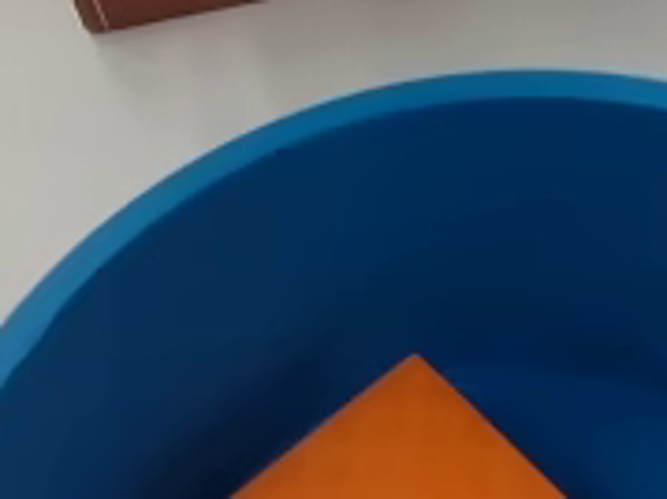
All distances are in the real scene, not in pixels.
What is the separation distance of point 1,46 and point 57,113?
41 mm

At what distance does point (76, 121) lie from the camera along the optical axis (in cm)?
34.8

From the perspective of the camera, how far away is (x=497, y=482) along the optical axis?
0.665ft

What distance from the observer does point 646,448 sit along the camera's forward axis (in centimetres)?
23.9

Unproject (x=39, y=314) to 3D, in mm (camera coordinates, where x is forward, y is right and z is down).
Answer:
(184, -47, 10)

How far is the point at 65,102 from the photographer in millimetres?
353

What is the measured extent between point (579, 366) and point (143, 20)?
19.4cm

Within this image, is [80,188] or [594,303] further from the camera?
[80,188]

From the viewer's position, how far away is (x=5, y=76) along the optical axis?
36.5cm

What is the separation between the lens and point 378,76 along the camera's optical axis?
34.3 cm

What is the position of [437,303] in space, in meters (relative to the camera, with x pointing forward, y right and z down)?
(0.238, 0.022, 0.011)

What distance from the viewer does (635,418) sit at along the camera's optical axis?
24.1 centimetres

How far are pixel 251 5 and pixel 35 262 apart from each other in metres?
0.11

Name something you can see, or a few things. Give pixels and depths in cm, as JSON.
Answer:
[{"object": "smooth round blue bowl", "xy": [113, 407], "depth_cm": 20.4}]

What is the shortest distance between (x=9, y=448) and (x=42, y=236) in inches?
5.82

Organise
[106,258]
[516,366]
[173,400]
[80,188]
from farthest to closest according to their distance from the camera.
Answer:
[80,188] → [516,366] → [173,400] → [106,258]

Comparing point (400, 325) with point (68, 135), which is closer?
point (400, 325)

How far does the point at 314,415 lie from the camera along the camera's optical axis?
0.24m
